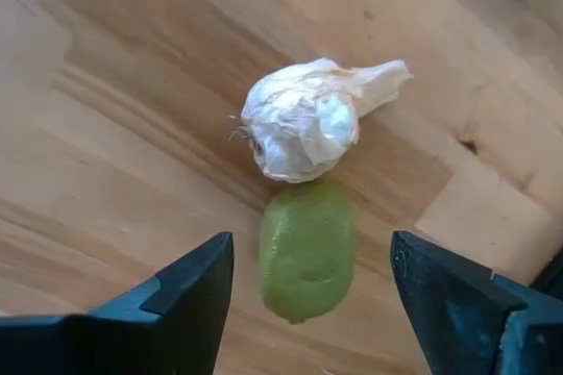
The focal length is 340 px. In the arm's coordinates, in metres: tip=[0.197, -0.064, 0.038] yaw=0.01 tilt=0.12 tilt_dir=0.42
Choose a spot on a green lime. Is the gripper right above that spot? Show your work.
Green lime: pixel (307, 250)
Going straight down, the gripper lands at: (308, 219)
Offset right in the image ≈ -0.001 m
Offset up in the image ≈ -0.011 m
Image right, in the arm's axes = (cos(yaw), sin(yaw)) = (cos(0.01), sin(0.01)) = (1.000, 0.010)
Image up, in the arm's axes = (-sin(yaw), cos(yaw)) = (-0.010, 1.000)
Move = offset right · image right + offset up · image up = -0.001 · (1.000, 0.010) + (-0.011) · (-0.010, 1.000) = (-0.001, -0.011) m
Goal = tip + move = (0.197, -0.064) + (-0.001, -0.011) = (0.196, -0.075) m
Length of the move = √((-0.001)² + (-0.011)²) = 0.011 m
Lined up (within 0.02 m)? 0.011 < 0.02, so yes
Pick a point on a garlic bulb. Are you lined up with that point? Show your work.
Garlic bulb: pixel (307, 120)
Going straight down, the gripper lands at: (308, 219)
Offset right in the image ≈ -0.003 m
Offset up in the image ≈ 0.039 m
Image right, in the arm's axes = (cos(yaw), sin(yaw)) = (cos(0.01), sin(0.01)) = (1.000, 0.010)
Image up, in the arm's axes = (-sin(yaw), cos(yaw)) = (-0.010, 1.000)
Move = offset right · image right + offset up · image up = -0.003 · (1.000, 0.010) + 0.039 · (-0.010, 1.000) = (-0.003, 0.039) m
Goal = tip + move = (0.197, -0.064) + (-0.003, 0.039) = (0.194, -0.025) m
Length of the move = √((-0.003)² + 0.039²) = 0.039 m
Lined up (within 0.02 m)? 0.039 ≥ 0.02, so no
